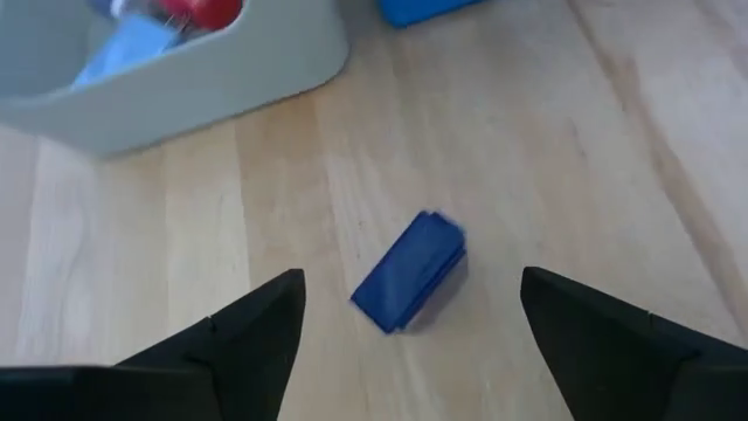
<question>From this vantage point, how far off is the small blue block at 427,252 in cm? Write numbers in words.</question>
<answer>fourteen centimetres</answer>
